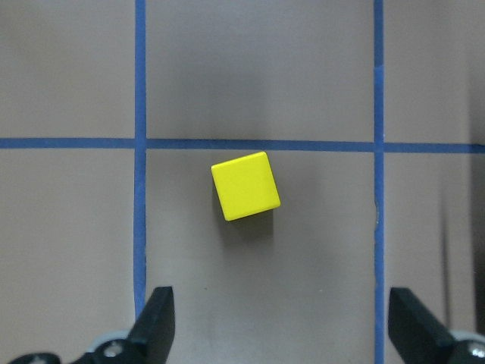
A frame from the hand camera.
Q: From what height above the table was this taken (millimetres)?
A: The camera is at 337 mm.
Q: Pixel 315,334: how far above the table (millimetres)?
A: It's 0 mm up.
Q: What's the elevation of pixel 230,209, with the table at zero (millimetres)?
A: Its height is 43 mm.
